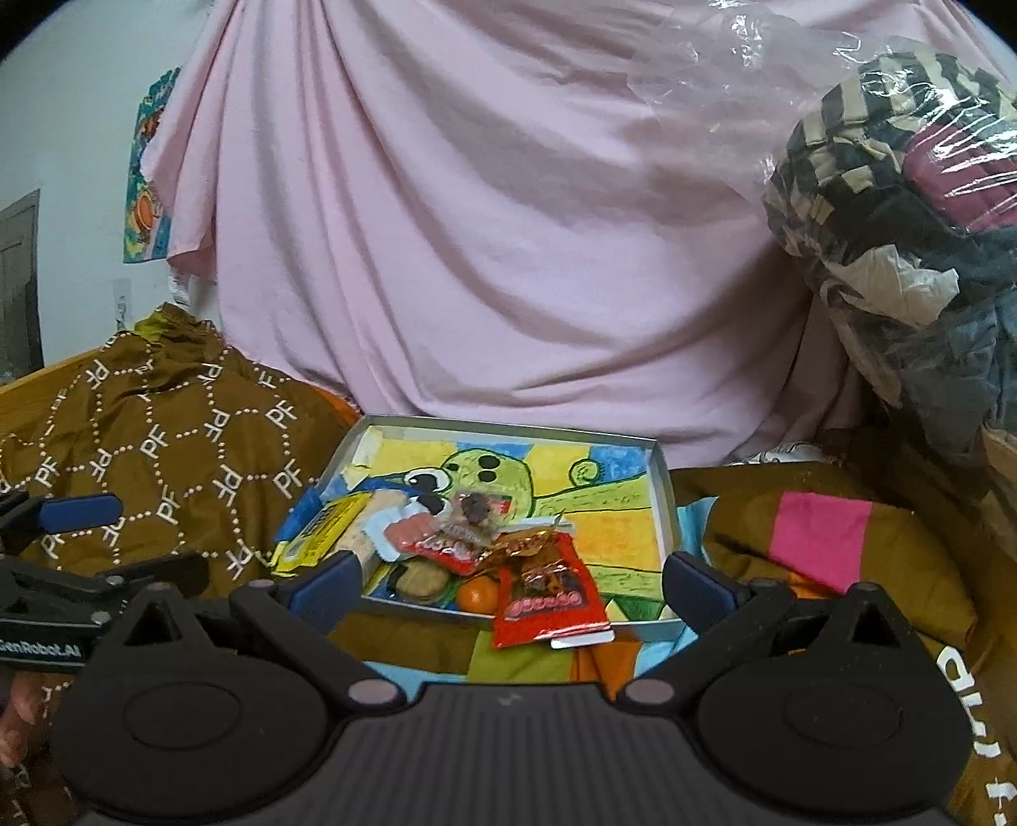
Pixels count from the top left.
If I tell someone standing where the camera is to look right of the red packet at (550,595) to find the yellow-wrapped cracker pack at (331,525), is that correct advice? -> No
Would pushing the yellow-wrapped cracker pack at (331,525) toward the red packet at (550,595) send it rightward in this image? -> Yes
